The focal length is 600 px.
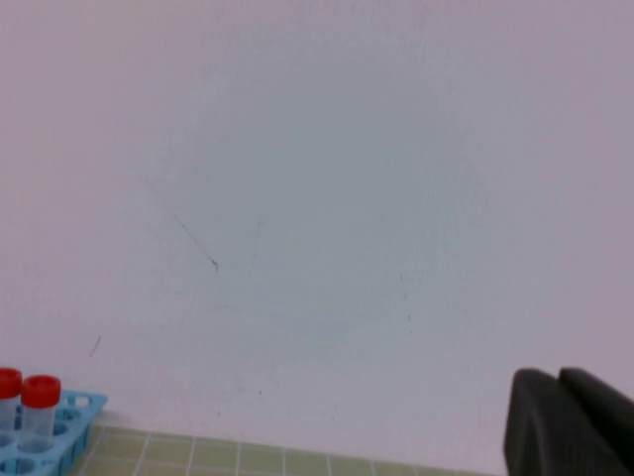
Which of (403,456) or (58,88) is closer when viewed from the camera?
(58,88)

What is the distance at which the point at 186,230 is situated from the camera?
0.625 m

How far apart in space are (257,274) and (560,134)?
35.2cm

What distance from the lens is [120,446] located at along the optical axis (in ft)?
2.028

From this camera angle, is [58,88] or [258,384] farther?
[258,384]

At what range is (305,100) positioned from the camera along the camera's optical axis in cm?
60.9

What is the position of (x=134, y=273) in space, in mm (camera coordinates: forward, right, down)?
(630, -183, 30)

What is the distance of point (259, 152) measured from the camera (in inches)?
24.22

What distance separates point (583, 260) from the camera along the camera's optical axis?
65.9cm

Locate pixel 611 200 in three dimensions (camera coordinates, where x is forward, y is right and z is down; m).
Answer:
(0.650, 0.325, -0.047)

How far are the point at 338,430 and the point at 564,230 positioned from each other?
0.331m

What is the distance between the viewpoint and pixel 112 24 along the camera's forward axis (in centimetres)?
58.7

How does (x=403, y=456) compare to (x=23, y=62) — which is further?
(x=403, y=456)

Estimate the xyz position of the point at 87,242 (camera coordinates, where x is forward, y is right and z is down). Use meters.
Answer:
(0.622, -0.229, -0.002)

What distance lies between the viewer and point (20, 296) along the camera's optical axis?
0.632m

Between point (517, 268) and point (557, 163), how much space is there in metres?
0.119

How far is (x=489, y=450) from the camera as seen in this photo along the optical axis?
69.0 centimetres

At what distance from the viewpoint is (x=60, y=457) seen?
1.625 feet

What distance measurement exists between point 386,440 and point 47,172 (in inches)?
18.29

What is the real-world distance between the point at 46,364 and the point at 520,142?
55.6 cm

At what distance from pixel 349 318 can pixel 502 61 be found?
312mm
